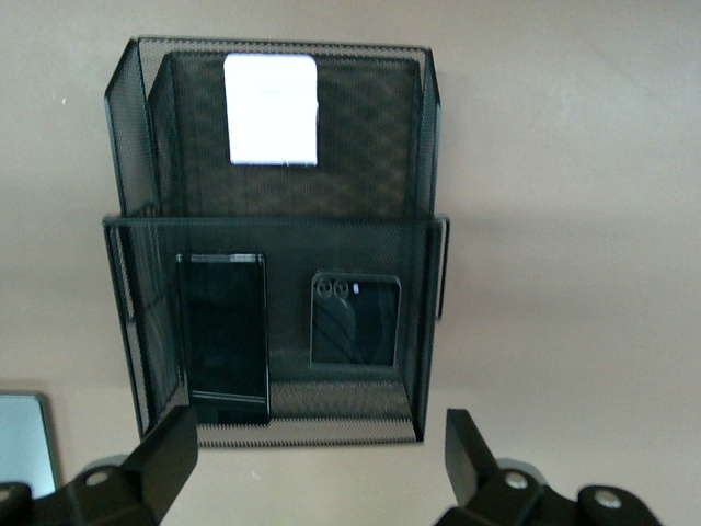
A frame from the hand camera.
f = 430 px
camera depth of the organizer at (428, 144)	35.0cm
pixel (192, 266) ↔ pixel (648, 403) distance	59.5cm
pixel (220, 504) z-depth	57.3cm
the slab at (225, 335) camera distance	36.8cm
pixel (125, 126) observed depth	32.5cm
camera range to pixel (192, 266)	34.6cm
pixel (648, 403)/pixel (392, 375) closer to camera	pixel (392, 375)
